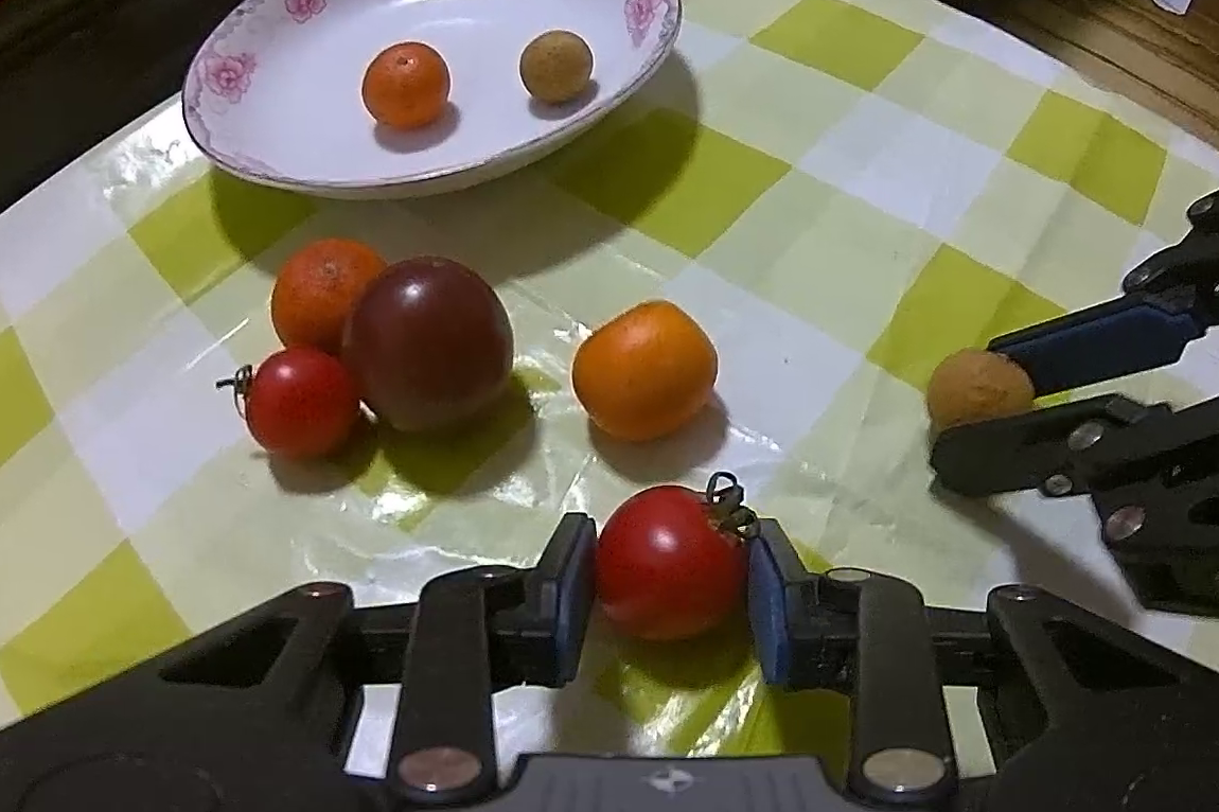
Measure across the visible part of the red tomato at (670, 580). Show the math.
Physical span ≈ 2.9 cm
Edges: (670, 486), (670, 641)
Span in the image = 641 − 486 = 155 px
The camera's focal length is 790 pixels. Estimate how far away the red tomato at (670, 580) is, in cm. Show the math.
Depth = focal length × physical span ÷ span in the image = 790 × 2.9 ÷ 155 = 14.8 cm
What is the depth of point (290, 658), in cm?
7.5
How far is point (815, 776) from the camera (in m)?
0.060
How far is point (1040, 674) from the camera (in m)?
0.073
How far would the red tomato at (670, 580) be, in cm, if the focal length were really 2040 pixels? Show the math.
Depth = focal length × physical span ÷ span in the image = 2040 × 2.9 ÷ 155 = 38.2 cm
